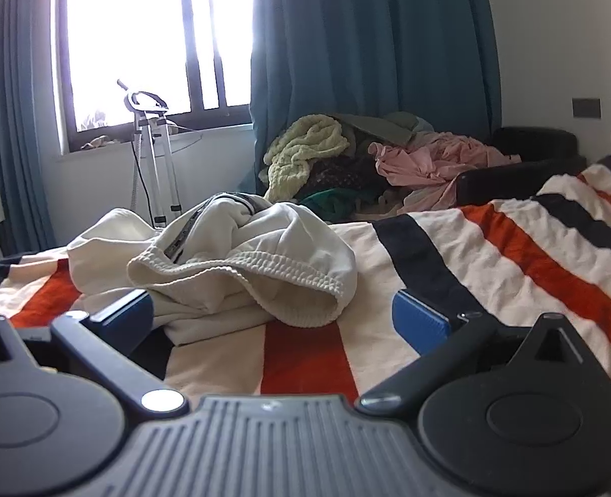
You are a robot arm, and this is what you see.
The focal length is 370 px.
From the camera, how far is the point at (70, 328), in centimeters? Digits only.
7.8

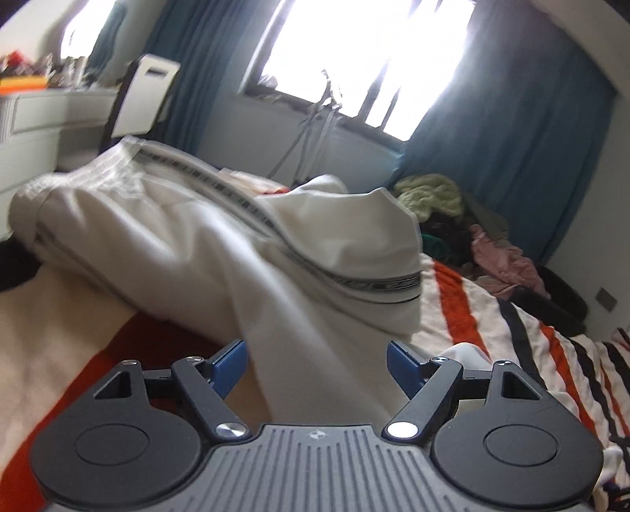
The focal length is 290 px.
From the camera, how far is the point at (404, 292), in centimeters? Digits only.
30.4

